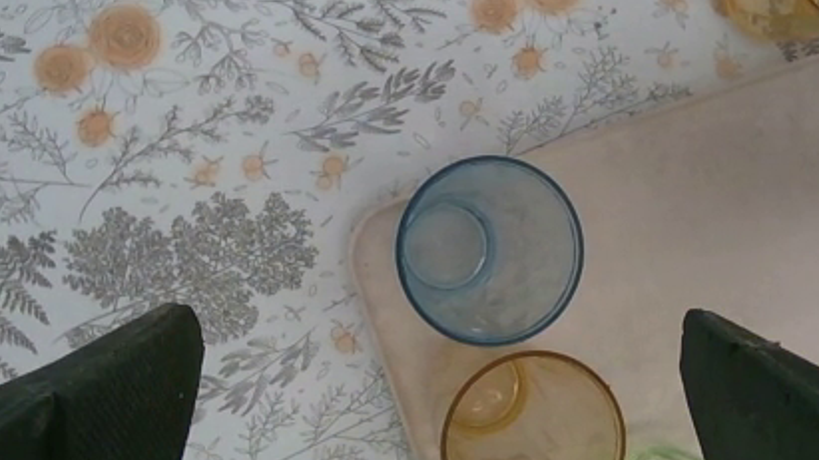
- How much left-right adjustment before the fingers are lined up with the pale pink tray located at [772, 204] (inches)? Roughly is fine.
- 9 inches right
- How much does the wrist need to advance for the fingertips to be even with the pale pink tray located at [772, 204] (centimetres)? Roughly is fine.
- 26 centimetres
